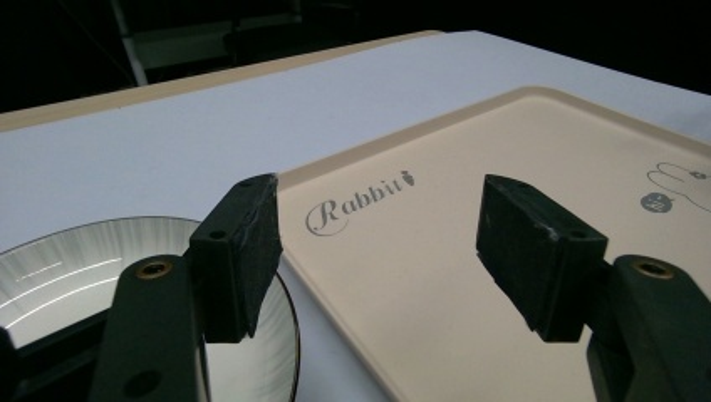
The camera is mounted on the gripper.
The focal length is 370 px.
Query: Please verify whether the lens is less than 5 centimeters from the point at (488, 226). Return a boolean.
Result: False
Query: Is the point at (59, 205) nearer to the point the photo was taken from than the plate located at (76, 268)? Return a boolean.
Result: False
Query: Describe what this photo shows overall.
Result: Two dark gripper fingers reach over a pale table. A shiny round plate is on the left, and a beige tray printed with the word "Rabbit" is on the right. The background is dark.
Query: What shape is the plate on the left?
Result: Round
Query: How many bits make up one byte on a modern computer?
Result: Eight
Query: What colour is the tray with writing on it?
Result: Beige
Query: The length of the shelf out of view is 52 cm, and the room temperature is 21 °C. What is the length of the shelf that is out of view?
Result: The shelf is 52 cm long.
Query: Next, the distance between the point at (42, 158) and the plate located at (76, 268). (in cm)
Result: About 15.6 centimeters.
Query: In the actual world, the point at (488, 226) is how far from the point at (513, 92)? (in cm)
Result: roughly 35.7 centimeters
